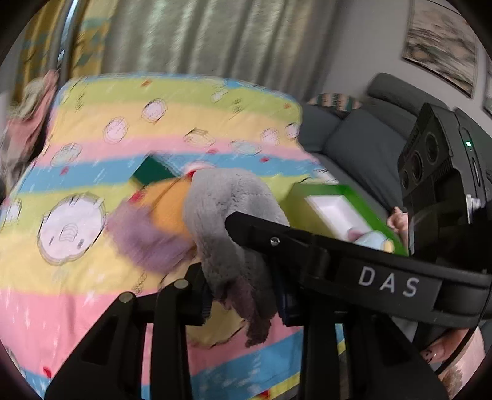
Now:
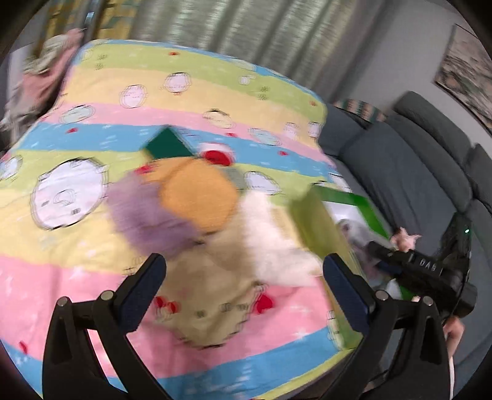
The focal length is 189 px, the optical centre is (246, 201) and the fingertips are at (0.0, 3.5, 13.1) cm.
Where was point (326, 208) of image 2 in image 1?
[309, 203]
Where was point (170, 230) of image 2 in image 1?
[166, 246]
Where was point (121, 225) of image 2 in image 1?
[123, 248]
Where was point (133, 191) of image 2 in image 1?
[129, 217]
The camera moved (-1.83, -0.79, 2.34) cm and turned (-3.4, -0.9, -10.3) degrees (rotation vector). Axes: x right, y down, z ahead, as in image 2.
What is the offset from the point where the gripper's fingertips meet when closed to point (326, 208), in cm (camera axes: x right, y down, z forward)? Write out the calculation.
In image 1: (309, 203)
Lens distortion: too large to triangulate
Depth by eye ~ 26.8 cm
Right of the camera ~ 12.0 cm
Down from the camera ~ 1.0 cm
From the fingertips = (right, down, depth) - fingertips = (12.0, 1.0, 26.8) - (0.0, 3.5, 13.1) = (12.0, -2.5, 13.7) cm
Between the fingers? no
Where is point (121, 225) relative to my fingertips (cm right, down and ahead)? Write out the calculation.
In image 1: (123, 248)
Lens distortion: too large to triangulate
Depth by eye ~ 16.8 cm
Right of the camera ~ -13.3 cm
Down from the camera ~ 2.5 cm
From the fingertips = (right, down, depth) - fingertips = (-13.3, 2.5, 16.8) - (0.0, 3.5, 13.1) = (-13.3, -1.0, 3.7) cm
Between the fingers? no
